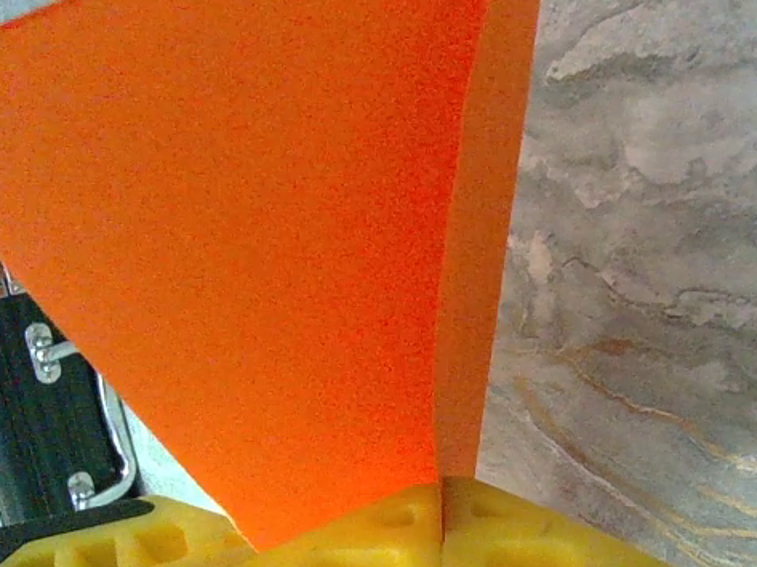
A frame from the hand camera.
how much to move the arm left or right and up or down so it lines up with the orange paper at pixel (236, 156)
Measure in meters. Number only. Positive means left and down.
0.03, -0.05
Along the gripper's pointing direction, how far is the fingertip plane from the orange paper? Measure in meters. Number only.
0.01
